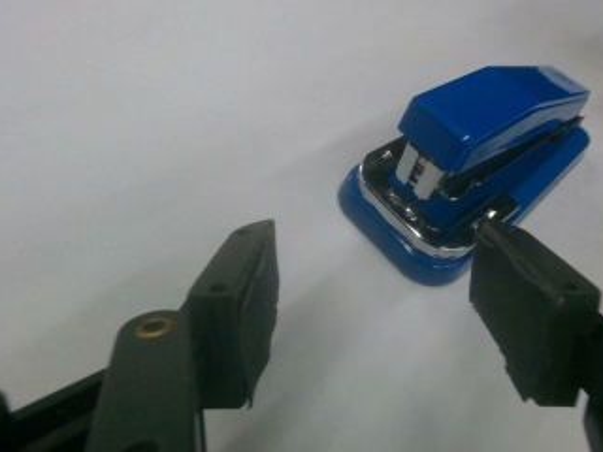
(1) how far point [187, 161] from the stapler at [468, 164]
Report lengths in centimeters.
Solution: 10.6 cm
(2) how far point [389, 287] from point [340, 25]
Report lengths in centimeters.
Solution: 17.5 cm
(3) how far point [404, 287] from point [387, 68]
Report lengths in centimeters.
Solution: 13.6 cm
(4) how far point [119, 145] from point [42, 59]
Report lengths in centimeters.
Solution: 6.8 cm
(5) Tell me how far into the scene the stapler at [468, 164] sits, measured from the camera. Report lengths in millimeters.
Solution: 119 mm
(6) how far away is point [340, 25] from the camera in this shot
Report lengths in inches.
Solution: 9.6 in
